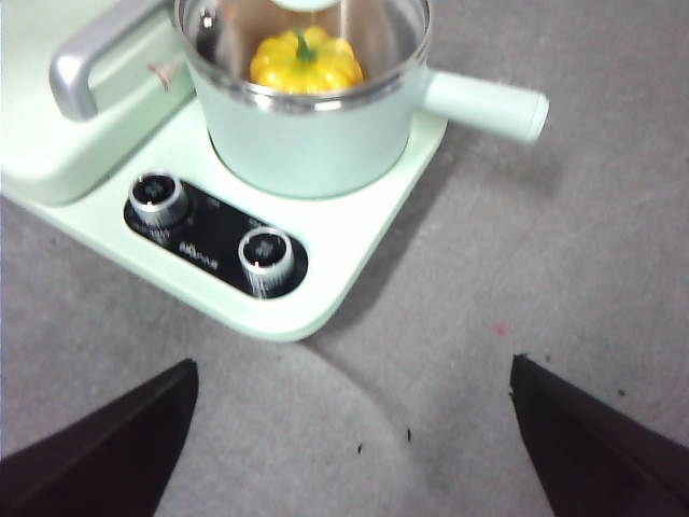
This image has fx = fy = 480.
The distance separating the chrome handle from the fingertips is 11.5 in.
